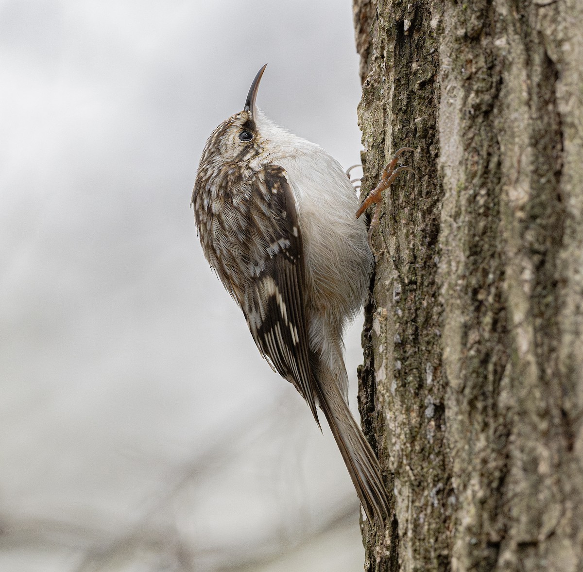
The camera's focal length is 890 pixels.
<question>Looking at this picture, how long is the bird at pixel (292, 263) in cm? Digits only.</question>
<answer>12.0</answer>
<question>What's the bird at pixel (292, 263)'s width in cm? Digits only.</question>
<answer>3.9</answer>
